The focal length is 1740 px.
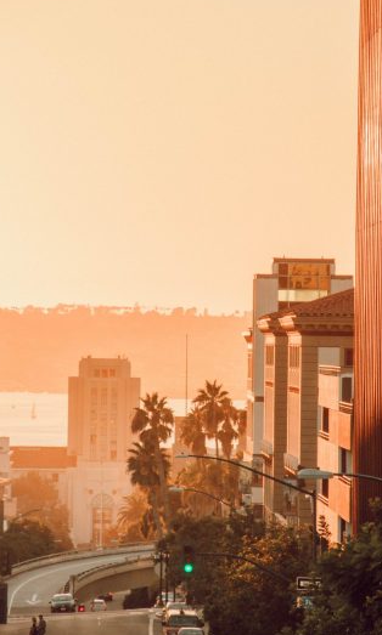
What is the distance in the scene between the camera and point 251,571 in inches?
2567

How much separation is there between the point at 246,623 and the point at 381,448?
9.59 metres

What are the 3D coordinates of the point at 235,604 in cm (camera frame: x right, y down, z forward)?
(164, 1062, 6448)

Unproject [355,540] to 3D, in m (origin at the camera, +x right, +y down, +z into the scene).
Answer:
(3.55, 4.82, 37.53)

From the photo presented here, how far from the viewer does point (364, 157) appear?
2946 inches

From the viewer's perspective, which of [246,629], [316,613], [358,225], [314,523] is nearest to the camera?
[316,613]

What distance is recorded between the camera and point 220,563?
7742cm

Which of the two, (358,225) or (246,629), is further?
(358,225)

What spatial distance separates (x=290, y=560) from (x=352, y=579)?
31.4 m

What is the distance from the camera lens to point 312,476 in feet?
127

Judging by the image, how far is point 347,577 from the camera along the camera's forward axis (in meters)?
34.8

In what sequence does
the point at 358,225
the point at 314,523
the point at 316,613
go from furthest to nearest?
the point at 358,225
the point at 314,523
the point at 316,613

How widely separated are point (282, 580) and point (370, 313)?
14.5 meters

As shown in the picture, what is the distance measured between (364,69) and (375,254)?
8.76 metres

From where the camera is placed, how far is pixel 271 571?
201 feet

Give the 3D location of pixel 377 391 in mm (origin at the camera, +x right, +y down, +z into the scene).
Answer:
(7526, 2991, 70113)

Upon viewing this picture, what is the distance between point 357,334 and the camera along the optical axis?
76.0m

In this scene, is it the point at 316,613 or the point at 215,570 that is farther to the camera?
the point at 215,570

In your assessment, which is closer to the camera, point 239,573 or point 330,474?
point 330,474

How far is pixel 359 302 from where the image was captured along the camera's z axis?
247ft

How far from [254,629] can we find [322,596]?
2614cm

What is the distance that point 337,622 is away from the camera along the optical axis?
34.2 m

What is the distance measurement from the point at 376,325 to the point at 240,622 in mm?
13672
